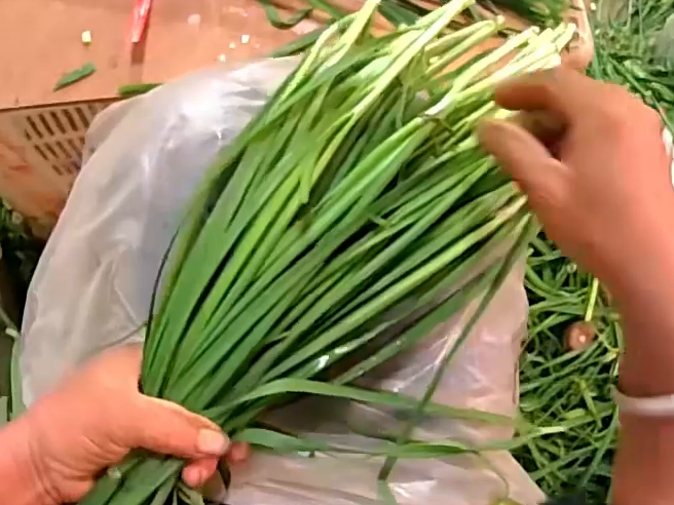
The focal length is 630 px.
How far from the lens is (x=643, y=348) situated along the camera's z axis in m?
0.243

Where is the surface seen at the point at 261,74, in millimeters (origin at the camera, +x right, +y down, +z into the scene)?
(-47, -111, 381)

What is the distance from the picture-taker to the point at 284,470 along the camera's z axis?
33.8cm

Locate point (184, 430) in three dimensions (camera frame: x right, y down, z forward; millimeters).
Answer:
(-72, 82, 280)

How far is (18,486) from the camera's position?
268mm

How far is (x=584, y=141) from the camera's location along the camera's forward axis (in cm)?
24.5

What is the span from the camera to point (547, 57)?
34.7 cm

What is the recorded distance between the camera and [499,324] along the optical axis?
0.380 m

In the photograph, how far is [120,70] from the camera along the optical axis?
434 millimetres

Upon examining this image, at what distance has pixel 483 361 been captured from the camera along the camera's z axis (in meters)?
0.376

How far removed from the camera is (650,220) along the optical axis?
0.229m

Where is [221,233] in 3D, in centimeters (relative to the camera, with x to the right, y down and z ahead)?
(-5.7, -1.0, 30.9)
